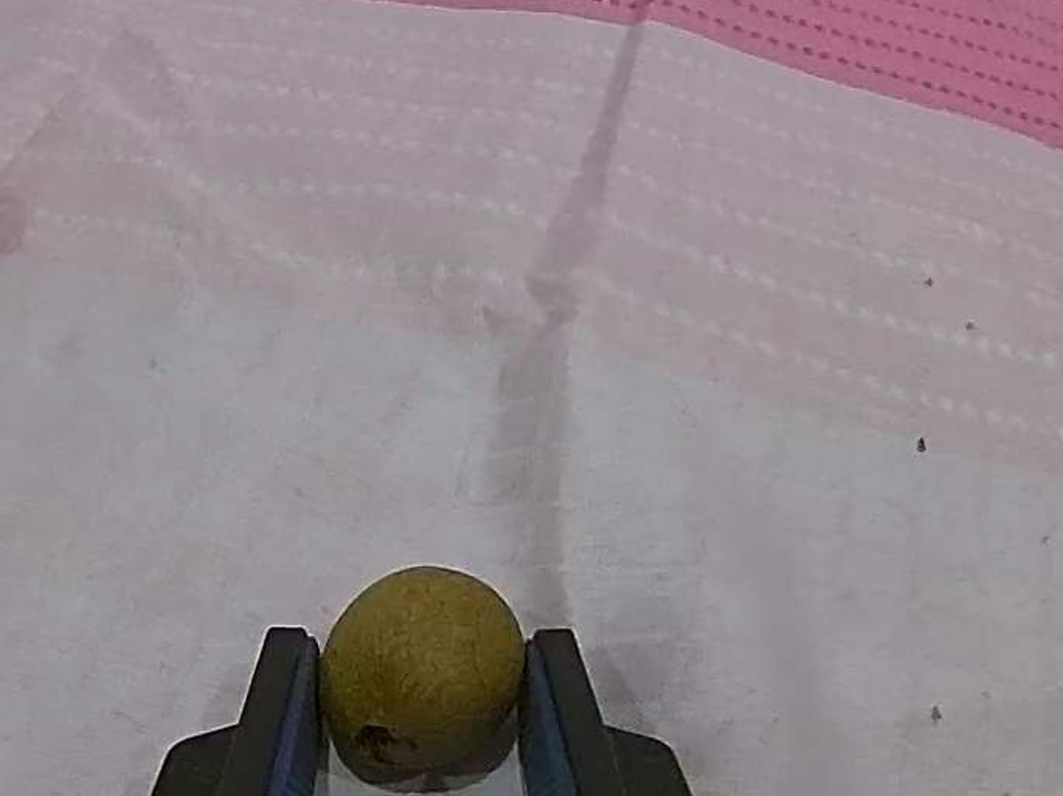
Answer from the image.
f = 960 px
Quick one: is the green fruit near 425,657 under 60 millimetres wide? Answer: yes
